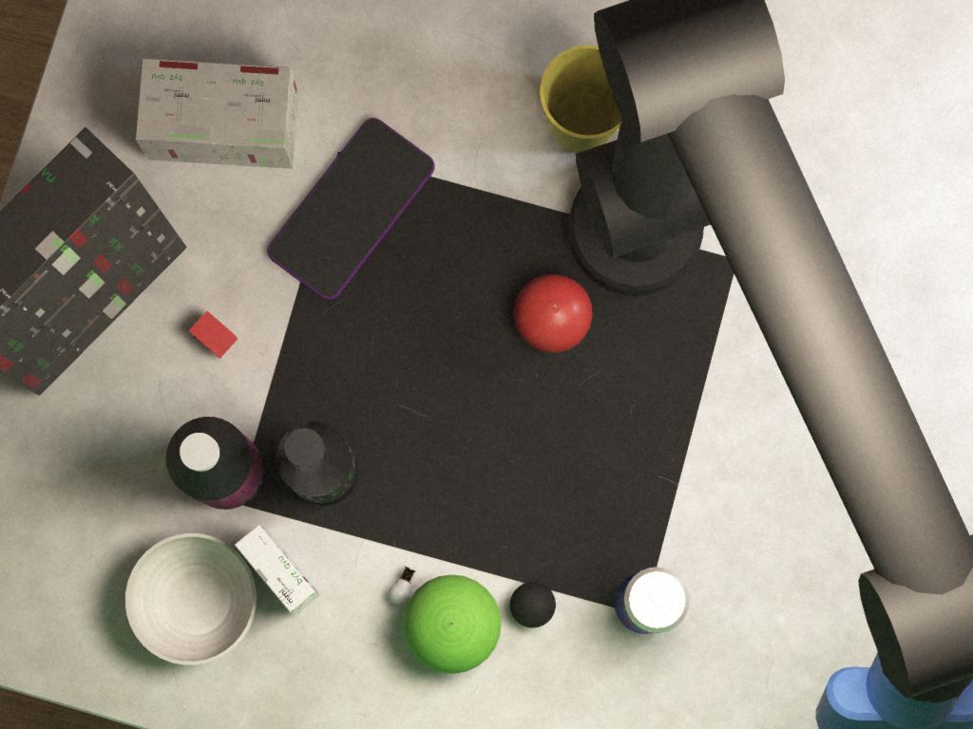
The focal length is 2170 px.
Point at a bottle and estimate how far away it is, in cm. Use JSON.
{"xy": [317, 463], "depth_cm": 168.4}
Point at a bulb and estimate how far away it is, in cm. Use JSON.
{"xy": [401, 588], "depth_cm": 187.0}
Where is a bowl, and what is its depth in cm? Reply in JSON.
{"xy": [190, 599], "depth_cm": 188.1}
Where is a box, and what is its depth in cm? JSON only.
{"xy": [217, 113], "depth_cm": 185.9}
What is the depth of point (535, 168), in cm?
193.7
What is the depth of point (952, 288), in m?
1.925
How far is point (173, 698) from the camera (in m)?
1.874
